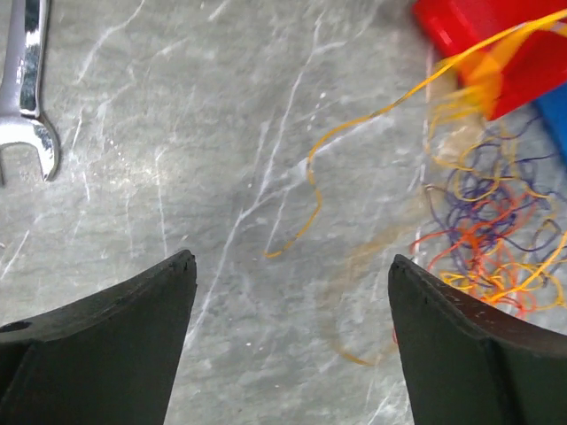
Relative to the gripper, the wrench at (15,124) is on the left.
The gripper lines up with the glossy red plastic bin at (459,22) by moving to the right.
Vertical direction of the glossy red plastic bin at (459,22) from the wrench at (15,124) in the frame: up
